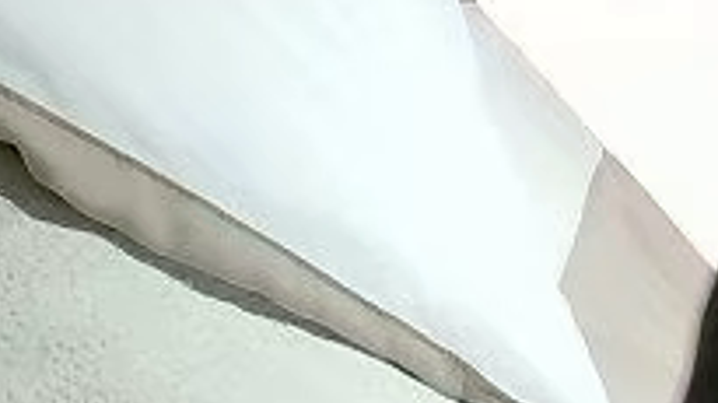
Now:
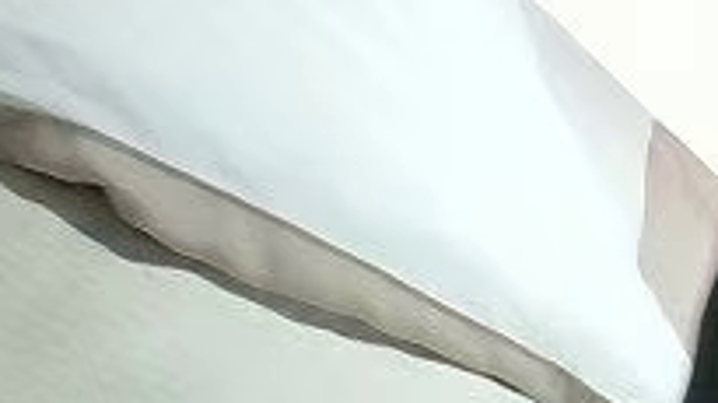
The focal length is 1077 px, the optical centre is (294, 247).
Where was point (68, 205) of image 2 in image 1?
out of view
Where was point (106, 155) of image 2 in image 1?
[22, 116]
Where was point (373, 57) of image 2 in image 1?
[305, 51]
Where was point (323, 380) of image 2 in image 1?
[221, 347]
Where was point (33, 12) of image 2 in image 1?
out of view
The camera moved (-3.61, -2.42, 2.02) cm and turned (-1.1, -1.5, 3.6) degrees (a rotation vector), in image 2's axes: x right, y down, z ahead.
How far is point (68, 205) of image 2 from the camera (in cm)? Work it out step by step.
Same point in image 1: out of view, so can't triangulate
Depth by eye ≈ 55.3 cm
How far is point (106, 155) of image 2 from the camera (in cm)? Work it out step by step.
Same point in image 1: (22, 116)
Lens distortion: small
Corrected for the turn = (22, 116) rotated by (1.1, 1.5, -3.6) degrees = (43, 112)
Shift in x = 43 - 106 = -63 px
Pixels from centre = 43 - 294 = -251 px
Depth = (focal length × move right - pixels from centre × move ahead) / shift = (1077 × (-3.61) - (-251) × 2.02) / (-63) = (-3887.97 - (-507.02)) / (-63) = -3380.95 / (-63) = 53.7 cm
